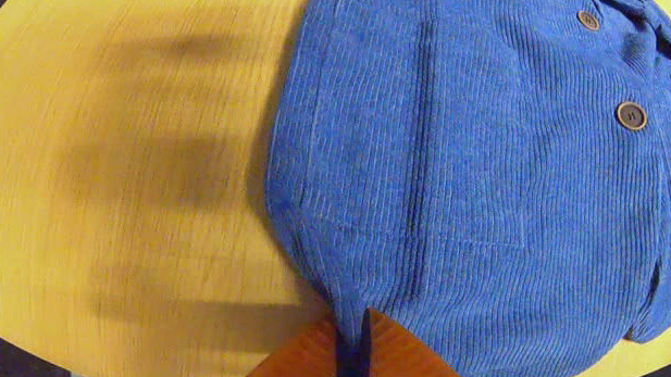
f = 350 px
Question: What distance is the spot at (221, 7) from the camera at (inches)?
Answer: It's about 7.4 inches away.

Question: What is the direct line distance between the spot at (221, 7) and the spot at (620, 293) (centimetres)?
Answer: Roughly 32.0 centimetres in a straight line.

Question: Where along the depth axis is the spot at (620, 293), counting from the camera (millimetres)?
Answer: Roughly 145 millimetres.

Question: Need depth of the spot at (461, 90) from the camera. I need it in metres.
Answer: Somewhere near 0.171 metres.

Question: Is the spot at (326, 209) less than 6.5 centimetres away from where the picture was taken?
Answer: No.

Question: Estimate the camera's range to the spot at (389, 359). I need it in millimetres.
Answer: About 103 millimetres from the camera.

